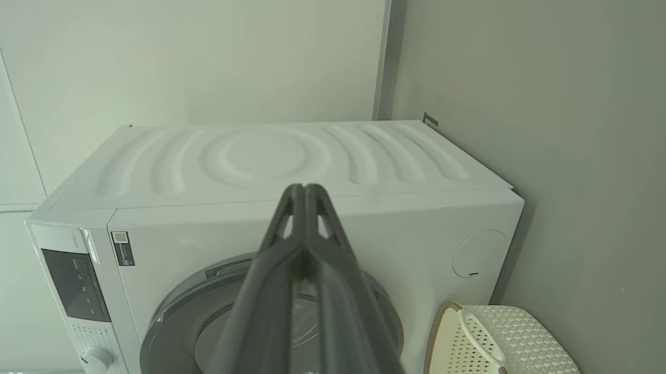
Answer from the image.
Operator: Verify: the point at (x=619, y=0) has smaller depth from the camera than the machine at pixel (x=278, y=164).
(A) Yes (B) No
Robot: A
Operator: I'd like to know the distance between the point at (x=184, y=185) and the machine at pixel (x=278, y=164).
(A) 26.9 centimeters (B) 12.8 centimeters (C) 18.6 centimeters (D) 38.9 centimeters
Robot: C
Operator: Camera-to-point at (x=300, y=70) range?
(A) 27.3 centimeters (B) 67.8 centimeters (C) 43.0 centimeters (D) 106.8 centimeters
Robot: D
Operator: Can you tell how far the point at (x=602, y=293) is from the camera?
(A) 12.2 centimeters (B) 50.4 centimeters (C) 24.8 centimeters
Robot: B
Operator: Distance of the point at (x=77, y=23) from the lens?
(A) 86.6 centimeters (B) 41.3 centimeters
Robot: A
